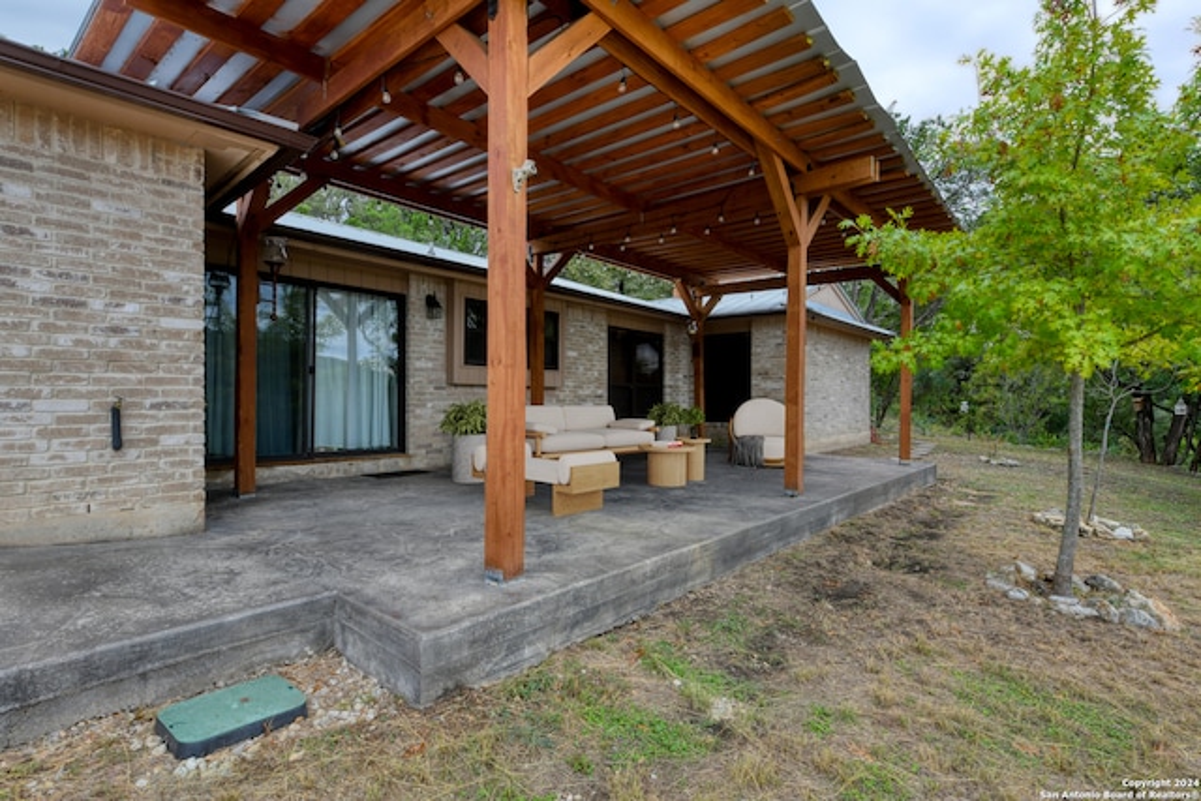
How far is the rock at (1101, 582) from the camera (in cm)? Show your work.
Endpoints: (1083, 580), (1122, 586)
Real size: about 26.8 cm
Size in pixels = sqrt((1122 - 1083)^2 + (586 - 580)^2) = 39 px
Focal length: about 590 px
Depth = focal length * real size / size in pixels = 590 * 26.8 / 39 = 405.4 cm
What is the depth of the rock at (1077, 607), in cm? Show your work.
Endpoints: (1049, 599), (1099, 616)
Real size: about 32.3 cm
Size in pixels = sqrt((1099 - 1049)^2 + (616 - 599)^2) = 53 px
Depth = focal length * real size / size in pixels = 590 * 32.3 / 53 = 359.6 cm
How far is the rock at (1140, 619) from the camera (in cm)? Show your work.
Endpoints: (1119, 614), (1159, 622)
Real size: about 23.7 cm
Size in pixels = sqrt((1159 - 1119)^2 + (622 - 614)^2) = 41 px
Depth = focal length * real size / size in pixels = 590 * 23.7 / 41 = 341.0 cm
